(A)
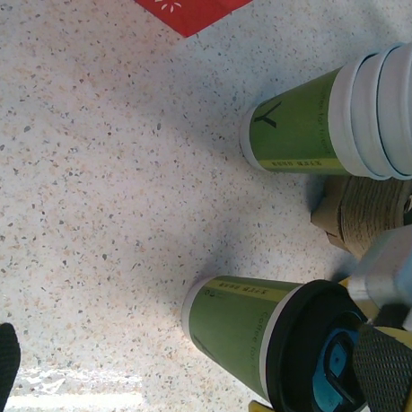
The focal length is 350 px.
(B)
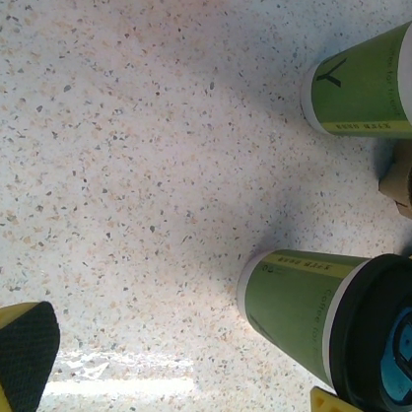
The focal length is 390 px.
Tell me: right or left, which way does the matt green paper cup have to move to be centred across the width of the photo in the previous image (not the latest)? left
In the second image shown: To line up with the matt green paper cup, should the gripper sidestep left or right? right
